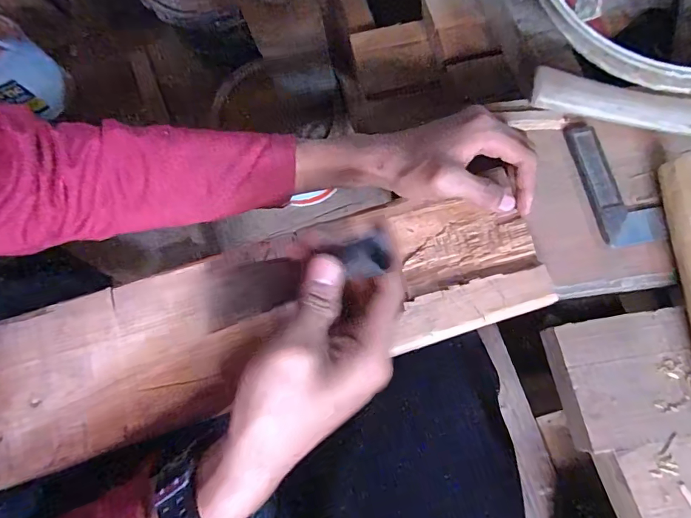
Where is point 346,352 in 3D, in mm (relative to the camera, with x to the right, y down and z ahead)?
(1, 49, 237)

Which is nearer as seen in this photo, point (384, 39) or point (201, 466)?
point (201, 466)

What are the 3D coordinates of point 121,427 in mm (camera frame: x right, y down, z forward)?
(-157, 119, 334)

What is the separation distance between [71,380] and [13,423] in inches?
1.75

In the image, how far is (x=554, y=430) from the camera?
51.6cm

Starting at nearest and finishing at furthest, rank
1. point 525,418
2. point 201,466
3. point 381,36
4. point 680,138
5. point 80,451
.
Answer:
point 201,466 → point 80,451 → point 680,138 → point 525,418 → point 381,36

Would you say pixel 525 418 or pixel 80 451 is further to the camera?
pixel 525 418

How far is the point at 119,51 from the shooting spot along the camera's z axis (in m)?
1.344

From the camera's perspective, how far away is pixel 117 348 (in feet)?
1.146

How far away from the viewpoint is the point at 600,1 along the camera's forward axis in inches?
11.40

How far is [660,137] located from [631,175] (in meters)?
0.046

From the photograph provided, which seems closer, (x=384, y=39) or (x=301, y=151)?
(x=301, y=151)

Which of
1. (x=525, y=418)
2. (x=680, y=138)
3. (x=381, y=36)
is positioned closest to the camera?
(x=680, y=138)

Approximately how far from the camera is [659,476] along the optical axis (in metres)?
0.304

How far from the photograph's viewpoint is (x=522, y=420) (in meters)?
0.523

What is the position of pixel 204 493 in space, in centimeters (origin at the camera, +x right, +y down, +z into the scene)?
(-7.1, 12.0, 24.0)

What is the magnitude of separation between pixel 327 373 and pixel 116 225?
0.221 m

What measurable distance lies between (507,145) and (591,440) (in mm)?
228

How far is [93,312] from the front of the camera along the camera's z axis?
35.8cm

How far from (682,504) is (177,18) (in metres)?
1.035

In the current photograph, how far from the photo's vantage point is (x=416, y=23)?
60.9 cm

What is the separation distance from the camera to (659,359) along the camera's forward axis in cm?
32.7

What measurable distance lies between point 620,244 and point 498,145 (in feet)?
0.460
